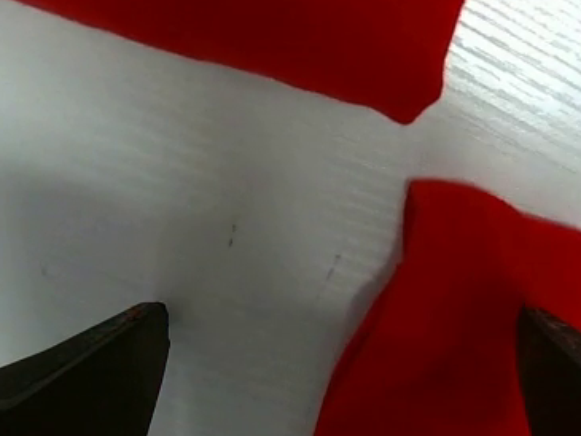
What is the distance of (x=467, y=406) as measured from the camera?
0.520ft

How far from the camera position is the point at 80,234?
0.149 meters

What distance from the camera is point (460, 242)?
144 millimetres

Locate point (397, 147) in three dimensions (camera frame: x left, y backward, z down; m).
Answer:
(-0.024, -0.139, -0.016)

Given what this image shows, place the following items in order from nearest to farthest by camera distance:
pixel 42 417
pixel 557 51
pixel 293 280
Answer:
pixel 42 417 → pixel 557 51 → pixel 293 280

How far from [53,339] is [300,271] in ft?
0.208

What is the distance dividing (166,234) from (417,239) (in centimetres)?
5.8

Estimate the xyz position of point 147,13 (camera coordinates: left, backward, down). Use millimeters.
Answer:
(23, -104, -33)

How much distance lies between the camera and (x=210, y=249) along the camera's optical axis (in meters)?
0.149

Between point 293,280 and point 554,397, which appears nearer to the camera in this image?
point 554,397

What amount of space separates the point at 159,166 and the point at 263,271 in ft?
0.110

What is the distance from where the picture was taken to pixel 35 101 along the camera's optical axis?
14.0 cm

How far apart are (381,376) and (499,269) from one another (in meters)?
0.041

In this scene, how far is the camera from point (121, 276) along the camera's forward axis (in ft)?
0.499

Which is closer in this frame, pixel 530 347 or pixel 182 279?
pixel 530 347

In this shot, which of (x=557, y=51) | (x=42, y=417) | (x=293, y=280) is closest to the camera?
(x=42, y=417)

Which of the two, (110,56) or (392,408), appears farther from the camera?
(392,408)

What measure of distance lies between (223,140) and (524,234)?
7.2 cm

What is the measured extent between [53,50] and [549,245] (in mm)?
118

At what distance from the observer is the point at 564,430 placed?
4.22 inches

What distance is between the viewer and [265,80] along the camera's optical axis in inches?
5.35

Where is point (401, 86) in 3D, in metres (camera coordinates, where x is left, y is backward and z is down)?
(-0.018, -0.101, -0.021)

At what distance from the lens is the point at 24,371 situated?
104 millimetres
